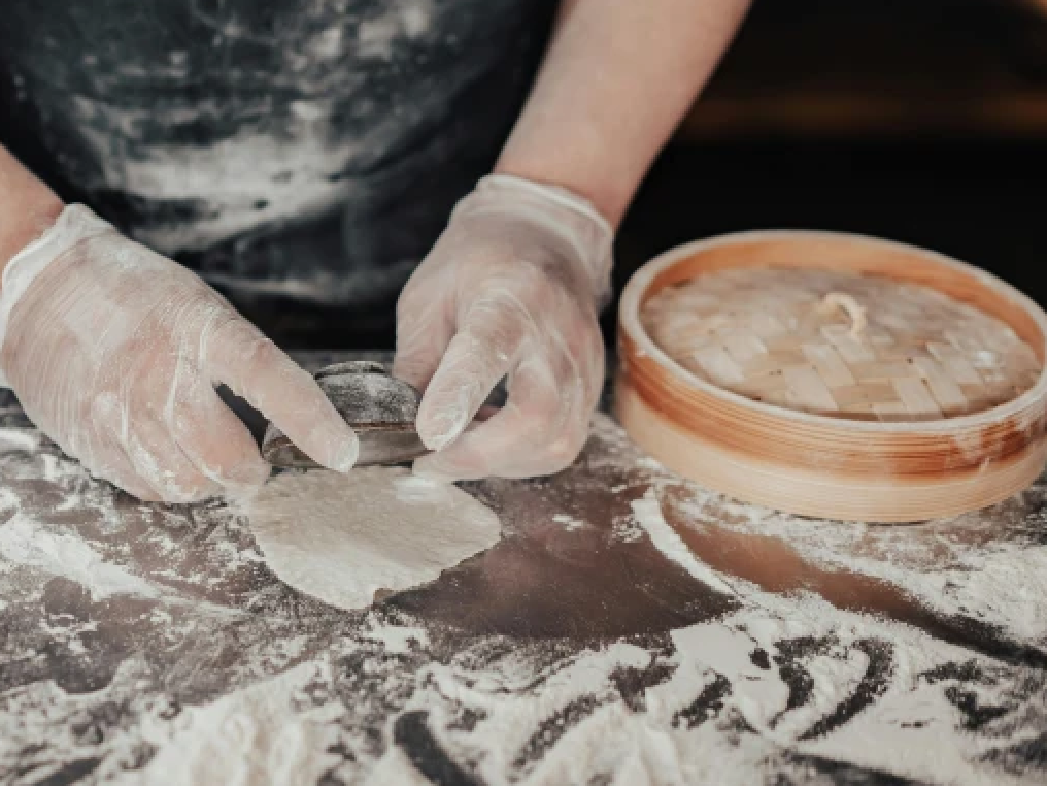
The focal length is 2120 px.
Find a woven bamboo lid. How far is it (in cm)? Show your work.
Location: (839, 343)
Edges: (642, 314), (1037, 372)
Apparent size = sqrt((1037 - 642)^2 + (372 - 314)^2) = 399 px
Real size ≈ 17.5 cm
Distance = focal length * real size / apparent size = 2120 * 17.5 / 399 = 93.0 cm
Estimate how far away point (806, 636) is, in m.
0.830
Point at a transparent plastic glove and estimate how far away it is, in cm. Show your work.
Location: (143, 368)
Edges: (7, 289), (349, 467)
Apparent size = sqrt((349 - 7)^2 + (467 - 289)^2) = 386 px
Real size ≈ 15.9 cm
Distance = focal length * real size / apparent size = 2120 * 15.9 / 386 = 87.3 cm
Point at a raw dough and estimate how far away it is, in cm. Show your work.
Location: (365, 531)
Edges: (254, 533), (501, 531)
Apparent size = sqrt((501 - 254)^2 + (533 - 531)^2) = 247 px
Real size ≈ 10.2 cm
Distance = focal length * real size / apparent size = 2120 * 10.2 / 247 = 87.5 cm
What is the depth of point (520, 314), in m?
0.912
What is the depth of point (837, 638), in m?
0.830
